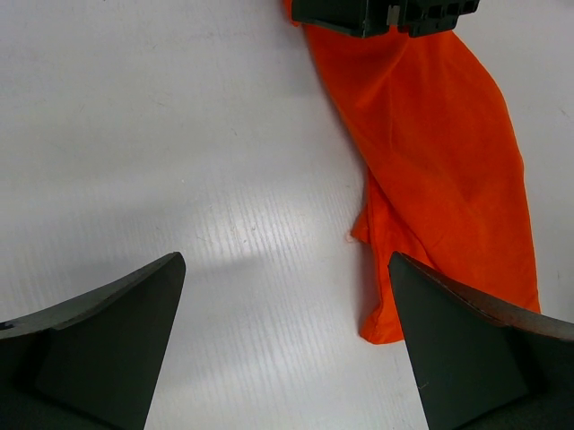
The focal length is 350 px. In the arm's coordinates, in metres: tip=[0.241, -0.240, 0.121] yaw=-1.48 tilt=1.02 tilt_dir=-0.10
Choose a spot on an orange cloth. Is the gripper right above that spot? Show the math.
Orange cloth: pixel (423, 111)
Going straight down, the gripper lands at: (230, 259)
Offset right in the image ≈ 0.157 m
Offset up in the image ≈ 0.123 m
Image right, in the arm's axes = (cos(yaw), sin(yaw)) = (cos(-1.48), sin(-1.48)) = (0.091, -0.996)
Image up, in the arm's axes = (-sin(yaw), cos(yaw)) = (0.996, 0.091)
Move = offset right × image right + offset up × image up = 0.157 × (0.091, -0.996) + 0.123 × (0.996, 0.091) = (0.137, -0.145) m
Target = tip + move = (0.241, -0.240) + (0.137, -0.145) = (0.378, -0.385) m
Length of the move = √(0.137² + (-0.145)²) = 0.199 m
Lined up (within 0.02 m)? 0.199 ≥ 0.02, so no
